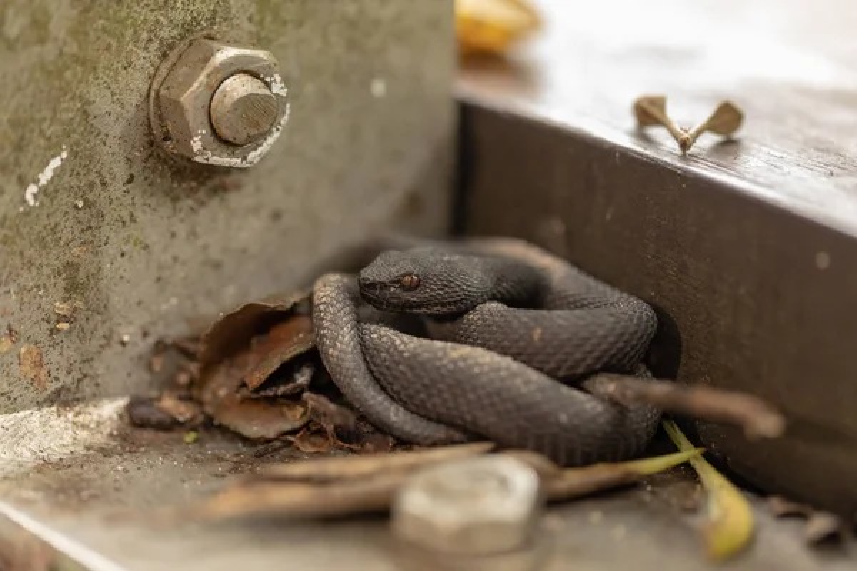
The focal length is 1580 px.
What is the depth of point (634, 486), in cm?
32.4
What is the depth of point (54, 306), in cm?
34.1
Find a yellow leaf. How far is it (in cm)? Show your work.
Pixel: (720, 504)
Edge pixels: (670, 420), (740, 551)
Size in the image = √((740 − 670)² + (551 − 420)²) = 149 px
Physical size ≈ 2.9 cm
Distance = focal length × physical size ÷ size in the image = 1580 × 2.9 ÷ 149 = 30.8 cm
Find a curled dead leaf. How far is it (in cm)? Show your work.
Pixel: (247, 326)
Edge pixels: (199, 354), (307, 291)
Size in the image = √((307 − 199)² + (354 − 291)²) = 125 px
Physical size ≈ 2.9 cm
Distance = focal length × physical size ÷ size in the image = 1580 × 2.9 ÷ 125 = 36.7 cm
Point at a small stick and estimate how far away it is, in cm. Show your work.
Pixel: (692, 403)
Edge pixels: (586, 380), (784, 423)
Size in the image = √((784 − 586)² + (423 − 380)²) = 203 px
Physical size ≈ 3.8 cm
Distance = focal length × physical size ÷ size in the image = 1580 × 3.8 ÷ 203 = 29.6 cm
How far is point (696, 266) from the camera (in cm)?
34.1
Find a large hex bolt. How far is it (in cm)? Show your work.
Pixel: (470, 506)
Edge pixels: (392, 516), (543, 497)
Size in the image = √((543 − 392)² + (516 − 497)²) = 152 px
Physical size ≈ 2.8 cm
Distance = focal length × physical size ÷ size in the image = 1580 × 2.8 ÷ 152 = 29.1 cm
